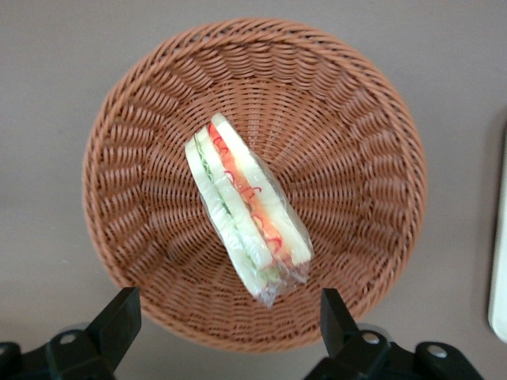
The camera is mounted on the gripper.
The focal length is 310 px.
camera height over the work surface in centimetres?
roughly 30.8 centimeters
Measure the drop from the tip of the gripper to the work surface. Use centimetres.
roughly 16.0 centimeters
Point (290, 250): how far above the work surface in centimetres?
roughly 12.2 centimeters
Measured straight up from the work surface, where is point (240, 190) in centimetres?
roughly 9.0 centimeters
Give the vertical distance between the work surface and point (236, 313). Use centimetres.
roughly 2.9 centimeters
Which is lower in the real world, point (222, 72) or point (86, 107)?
point (86, 107)
